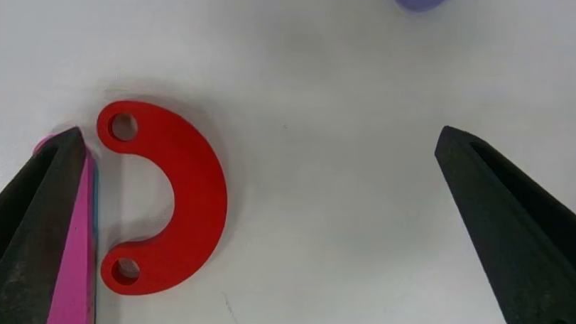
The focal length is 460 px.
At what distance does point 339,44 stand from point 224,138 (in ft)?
0.167

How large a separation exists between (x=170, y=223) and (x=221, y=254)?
22mm

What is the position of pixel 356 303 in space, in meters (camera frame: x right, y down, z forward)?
(0.024, 0.051, 0.171)

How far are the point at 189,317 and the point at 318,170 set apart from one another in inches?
2.83

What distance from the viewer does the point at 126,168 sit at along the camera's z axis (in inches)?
6.23

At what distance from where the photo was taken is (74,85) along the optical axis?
0.505 ft

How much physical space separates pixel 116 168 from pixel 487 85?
13.3 cm

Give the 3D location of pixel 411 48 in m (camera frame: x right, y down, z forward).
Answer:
(0.042, -0.039, 0.163)

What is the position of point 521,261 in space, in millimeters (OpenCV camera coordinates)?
(44, 19, 93)

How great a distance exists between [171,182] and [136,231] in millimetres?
24

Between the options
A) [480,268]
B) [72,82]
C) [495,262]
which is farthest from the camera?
[480,268]

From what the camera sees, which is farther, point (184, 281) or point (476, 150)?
point (184, 281)

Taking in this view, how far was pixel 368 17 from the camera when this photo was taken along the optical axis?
0.161m

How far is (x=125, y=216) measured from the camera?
160 millimetres

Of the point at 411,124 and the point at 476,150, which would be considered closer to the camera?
the point at 476,150

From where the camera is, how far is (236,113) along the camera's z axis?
0.160 metres

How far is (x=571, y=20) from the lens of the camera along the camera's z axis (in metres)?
0.167

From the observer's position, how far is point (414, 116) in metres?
0.166

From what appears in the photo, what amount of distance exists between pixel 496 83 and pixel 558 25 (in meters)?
0.028

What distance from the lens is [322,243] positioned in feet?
0.551

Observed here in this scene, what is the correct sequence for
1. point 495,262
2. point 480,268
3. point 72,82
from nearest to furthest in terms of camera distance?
point 495,262
point 72,82
point 480,268

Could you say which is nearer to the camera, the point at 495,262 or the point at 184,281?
the point at 495,262

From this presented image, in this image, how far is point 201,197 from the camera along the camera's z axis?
0.157 m
